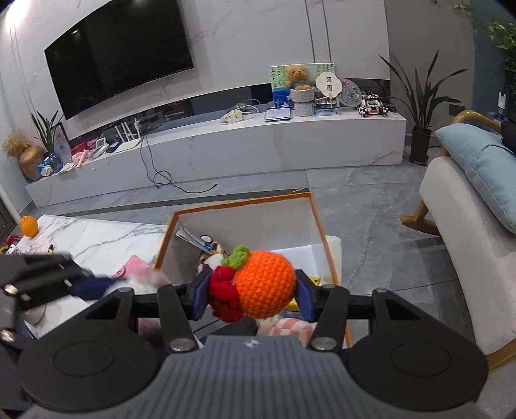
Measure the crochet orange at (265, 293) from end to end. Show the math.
Real size: about 3.2 cm
Endpoints: (265, 251), (265, 318)
Size in the image = 318 - 251 = 67 px
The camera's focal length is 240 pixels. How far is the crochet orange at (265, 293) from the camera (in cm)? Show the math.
Distance from the camera = focal length * real size / size in the image = 240 * 3.2 / 67 = 11.5 cm
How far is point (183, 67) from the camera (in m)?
1.138
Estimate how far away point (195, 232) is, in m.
0.385
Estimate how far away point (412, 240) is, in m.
0.821
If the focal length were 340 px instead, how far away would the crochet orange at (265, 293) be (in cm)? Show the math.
Distance from the camera = focal length * real size / size in the image = 340 * 3.2 / 67 = 16.2 cm
